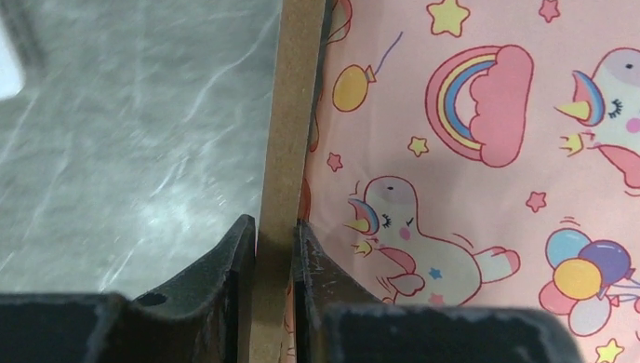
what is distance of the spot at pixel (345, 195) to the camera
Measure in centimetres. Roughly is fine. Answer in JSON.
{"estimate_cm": 19}
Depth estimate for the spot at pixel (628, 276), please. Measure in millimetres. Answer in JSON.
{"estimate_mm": 199}
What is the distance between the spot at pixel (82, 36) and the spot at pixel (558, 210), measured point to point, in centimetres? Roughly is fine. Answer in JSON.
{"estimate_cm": 29}
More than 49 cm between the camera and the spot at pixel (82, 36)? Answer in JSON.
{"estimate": false}
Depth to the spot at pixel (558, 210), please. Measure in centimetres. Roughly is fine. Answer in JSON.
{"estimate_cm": 19}
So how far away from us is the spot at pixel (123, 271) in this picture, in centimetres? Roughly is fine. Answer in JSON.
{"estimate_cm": 29}
